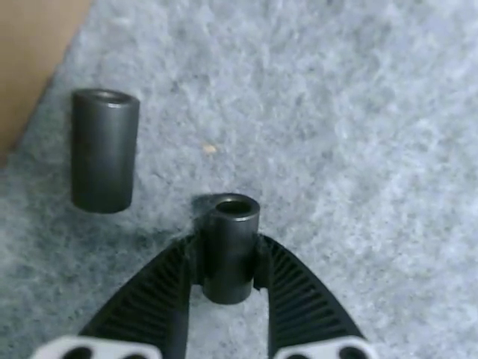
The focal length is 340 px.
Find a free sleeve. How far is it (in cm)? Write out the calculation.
Location: (105, 149)
Endpoints: (101, 213), (106, 89)
Apparent size = sqrt((106 - 101)**2 + (213 - 89)**2) = 124 px
Actual size ~ 4.4 cm
Depth = focal length * actual size / apparent size = 340 * 4.4 / 124 = 12.1 cm
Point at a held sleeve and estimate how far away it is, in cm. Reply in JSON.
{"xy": [228, 247], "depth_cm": 11.5}
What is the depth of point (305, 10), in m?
0.113
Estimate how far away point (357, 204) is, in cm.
13.8
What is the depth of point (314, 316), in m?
0.087
